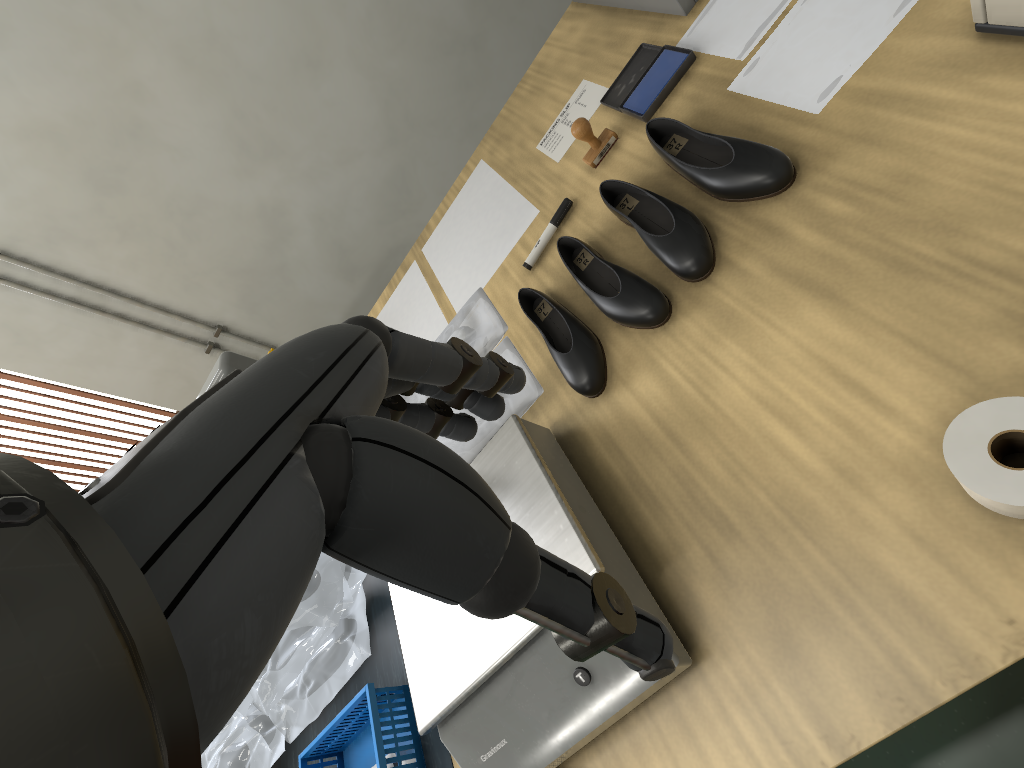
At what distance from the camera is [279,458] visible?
0.070 m

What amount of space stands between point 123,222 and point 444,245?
3.254 ft

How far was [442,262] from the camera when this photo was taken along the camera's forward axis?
1.121 metres

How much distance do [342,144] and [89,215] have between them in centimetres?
71.8

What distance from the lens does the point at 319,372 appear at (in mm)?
89

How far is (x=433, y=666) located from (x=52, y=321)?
1665 mm

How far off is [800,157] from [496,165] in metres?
0.674

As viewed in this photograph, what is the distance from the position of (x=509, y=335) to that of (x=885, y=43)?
0.594m

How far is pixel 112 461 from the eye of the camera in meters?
1.925

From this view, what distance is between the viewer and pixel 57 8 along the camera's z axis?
1.099m

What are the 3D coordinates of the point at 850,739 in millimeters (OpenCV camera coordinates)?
(262, 275, 377)

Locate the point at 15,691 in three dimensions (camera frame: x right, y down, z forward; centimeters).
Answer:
(-3.4, 2.1, 3.3)

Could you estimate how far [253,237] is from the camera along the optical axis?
1.539m

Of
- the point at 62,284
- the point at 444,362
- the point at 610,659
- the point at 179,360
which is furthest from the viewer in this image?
the point at 179,360

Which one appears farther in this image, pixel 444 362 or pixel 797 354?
pixel 797 354

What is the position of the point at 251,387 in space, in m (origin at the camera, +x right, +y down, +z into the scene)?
(-0.043, 0.001, 0.080)

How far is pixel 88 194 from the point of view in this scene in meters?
1.323

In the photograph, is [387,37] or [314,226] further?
[314,226]

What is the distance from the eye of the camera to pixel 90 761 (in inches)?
1.46

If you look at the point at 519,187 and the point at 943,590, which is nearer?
the point at 943,590

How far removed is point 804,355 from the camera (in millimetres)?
488

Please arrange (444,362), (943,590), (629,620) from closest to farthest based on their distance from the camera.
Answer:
(629,620) < (444,362) < (943,590)

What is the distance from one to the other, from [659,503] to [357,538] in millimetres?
524
